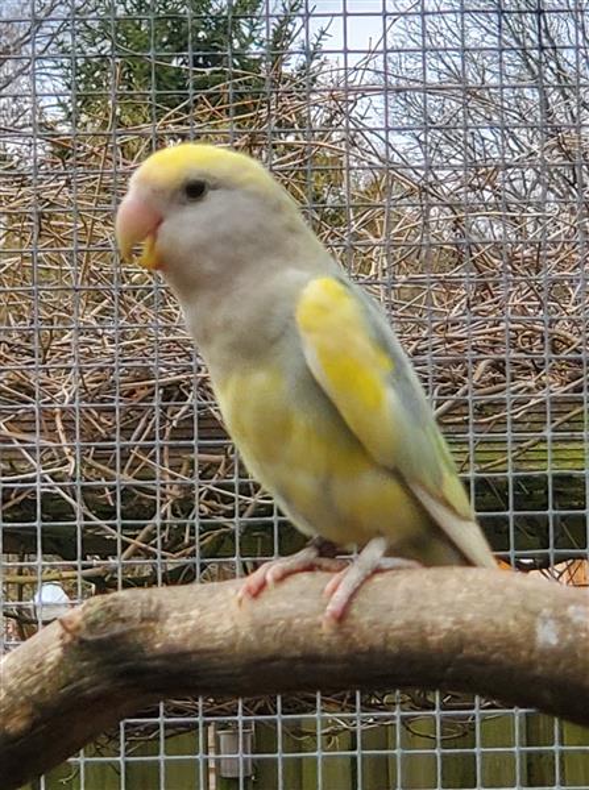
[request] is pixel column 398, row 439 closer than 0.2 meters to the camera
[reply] Nope
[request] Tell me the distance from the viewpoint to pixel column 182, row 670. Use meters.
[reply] 0.450 meters
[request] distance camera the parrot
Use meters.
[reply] 0.473 meters
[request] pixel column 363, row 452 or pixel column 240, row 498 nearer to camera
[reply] Pixel column 363, row 452
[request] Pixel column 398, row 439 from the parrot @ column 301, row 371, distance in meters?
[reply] 0.029 meters
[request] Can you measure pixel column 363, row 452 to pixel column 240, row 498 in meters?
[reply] 0.163 meters
